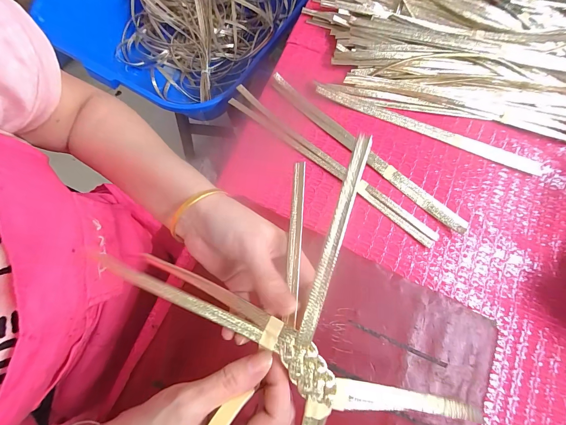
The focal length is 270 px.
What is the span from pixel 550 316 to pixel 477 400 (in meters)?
0.136

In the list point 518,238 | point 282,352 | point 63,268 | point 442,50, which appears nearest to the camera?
point 282,352

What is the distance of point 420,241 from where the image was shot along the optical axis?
318 mm

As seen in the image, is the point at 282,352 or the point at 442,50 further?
the point at 442,50

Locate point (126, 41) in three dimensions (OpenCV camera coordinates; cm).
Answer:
(-44.7, -48.9, 78.1)

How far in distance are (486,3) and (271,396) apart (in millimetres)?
549

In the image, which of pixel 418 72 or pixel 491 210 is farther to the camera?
pixel 418 72

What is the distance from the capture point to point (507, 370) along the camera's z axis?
11.05 inches

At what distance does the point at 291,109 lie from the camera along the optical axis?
1.227 feet

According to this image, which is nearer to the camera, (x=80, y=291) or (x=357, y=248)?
(x=80, y=291)

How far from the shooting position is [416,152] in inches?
14.05

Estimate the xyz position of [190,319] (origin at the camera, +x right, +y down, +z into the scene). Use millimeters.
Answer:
(-98, 113, 291)

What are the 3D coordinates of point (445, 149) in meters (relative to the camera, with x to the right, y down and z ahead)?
(0.213, -0.083, 0.360)

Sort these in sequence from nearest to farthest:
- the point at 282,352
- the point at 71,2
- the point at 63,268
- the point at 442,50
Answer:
the point at 282,352
the point at 63,268
the point at 442,50
the point at 71,2

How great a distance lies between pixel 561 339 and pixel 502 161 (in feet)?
0.697

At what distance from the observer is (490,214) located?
332 mm

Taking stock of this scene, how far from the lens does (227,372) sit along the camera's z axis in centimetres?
16.6

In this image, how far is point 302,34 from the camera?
1.368 feet

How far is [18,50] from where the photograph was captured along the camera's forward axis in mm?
193

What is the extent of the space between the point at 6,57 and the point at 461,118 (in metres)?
0.467

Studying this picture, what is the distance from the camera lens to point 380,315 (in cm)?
27.6

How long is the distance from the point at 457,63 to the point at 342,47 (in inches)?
6.16

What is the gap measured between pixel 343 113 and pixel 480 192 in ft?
0.654
